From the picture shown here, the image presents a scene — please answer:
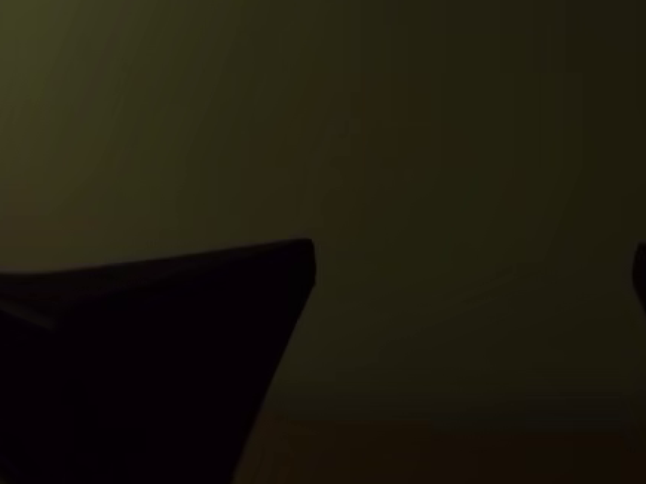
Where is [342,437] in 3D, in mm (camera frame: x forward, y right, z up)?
(617, 10, -247)

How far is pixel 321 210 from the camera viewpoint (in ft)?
2.125

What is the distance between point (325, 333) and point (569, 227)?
1.099 ft

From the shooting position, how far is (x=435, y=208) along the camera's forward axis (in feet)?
1.941

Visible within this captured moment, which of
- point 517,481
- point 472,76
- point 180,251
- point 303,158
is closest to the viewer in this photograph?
point 517,481

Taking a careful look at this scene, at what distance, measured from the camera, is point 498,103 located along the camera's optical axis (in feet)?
1.789

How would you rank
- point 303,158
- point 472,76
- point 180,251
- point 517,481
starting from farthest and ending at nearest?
1. point 180,251
2. point 303,158
3. point 472,76
4. point 517,481

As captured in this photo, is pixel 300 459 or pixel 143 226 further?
pixel 143 226

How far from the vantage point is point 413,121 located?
23.07 inches

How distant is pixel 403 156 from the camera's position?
0.597 metres

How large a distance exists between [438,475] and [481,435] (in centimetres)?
10.2

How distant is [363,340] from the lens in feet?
2.138

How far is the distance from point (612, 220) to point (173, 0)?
687 mm

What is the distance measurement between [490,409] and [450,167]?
31.2 cm

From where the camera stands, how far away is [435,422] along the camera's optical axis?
2.063 ft

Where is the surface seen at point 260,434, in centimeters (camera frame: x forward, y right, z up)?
(63.3, -9.3, -25.0)

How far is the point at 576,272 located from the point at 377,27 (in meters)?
0.384

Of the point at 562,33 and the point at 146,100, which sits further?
the point at 146,100

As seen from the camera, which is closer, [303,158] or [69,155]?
[303,158]

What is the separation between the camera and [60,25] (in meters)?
0.801

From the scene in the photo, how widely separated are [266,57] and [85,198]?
415 mm

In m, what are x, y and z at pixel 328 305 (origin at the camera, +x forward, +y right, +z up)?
(0.663, 0.005, -0.082)

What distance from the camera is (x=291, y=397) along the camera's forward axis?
2.303 ft
